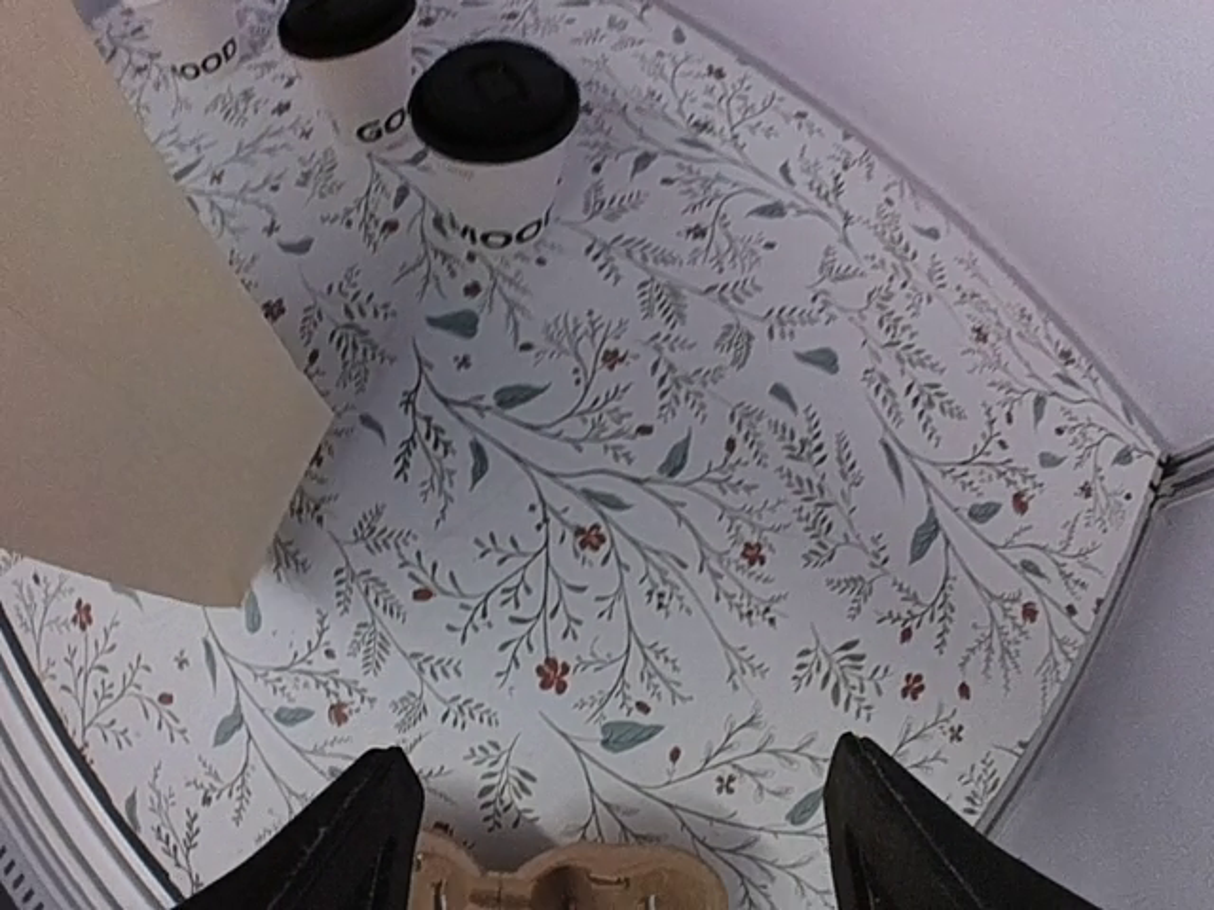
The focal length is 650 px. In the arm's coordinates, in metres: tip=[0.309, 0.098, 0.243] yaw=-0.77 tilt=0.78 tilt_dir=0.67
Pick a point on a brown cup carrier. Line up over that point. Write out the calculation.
Brown cup carrier: pixel (579, 876)
Where the gripper would land: (562, 701)
Offset right in the image ≈ 0.006 m
Offset up in the image ≈ -0.091 m
Image right, in the arm's axes = (cos(yaw), sin(yaw)) = (cos(-0.77), sin(-0.77)) = (0.718, -0.696)
Image up, in the arm's axes = (-sin(yaw), cos(yaw)) = (0.696, 0.718)
Move = offset right × image right + offset up × image up = 0.006 × (0.718, -0.696) + (-0.091) × (0.696, 0.718) = (-0.059, -0.070) m
Goal = tip + move = (0.309, 0.098) + (-0.059, -0.070) = (0.250, 0.028) m
Length of the move = √((-0.059)² + (-0.070)²) = 0.092 m
Already lined up (within 0.02 m)? 0.092 ≥ 0.02, so no
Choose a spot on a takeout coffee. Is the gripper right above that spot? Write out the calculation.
Takeout coffee: pixel (496, 105)
Where the gripper would land: (562, 701)
Offset right in the image ≈ -0.038 m
Offset up in the image ≈ 0.271 m
Image right, in the arm's axes = (cos(yaw), sin(yaw)) = (cos(-0.77), sin(-0.77)) = (0.718, -0.696)
Image up, in the arm's axes = (-sin(yaw), cos(yaw)) = (0.696, 0.718)
Move = offset right × image right + offset up × image up = -0.038 × (0.718, -0.696) + 0.271 × (0.696, 0.718) = (0.161, 0.221) m
Goal = tip + move = (0.309, 0.098) + (0.161, 0.221) = (0.470, 0.319) m
Length of the move = √(0.161² + 0.221²) = 0.273 m
Lined up (within 0.02 m)? 0.273 ≥ 0.02, so no
